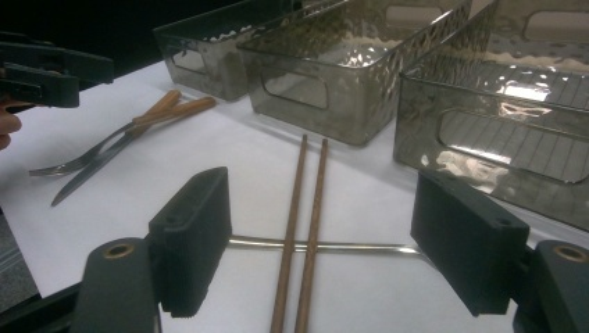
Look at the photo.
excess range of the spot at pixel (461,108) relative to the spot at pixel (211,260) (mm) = 110
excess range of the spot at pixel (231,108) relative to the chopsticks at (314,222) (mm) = 159
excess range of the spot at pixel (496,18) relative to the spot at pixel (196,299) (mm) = 285
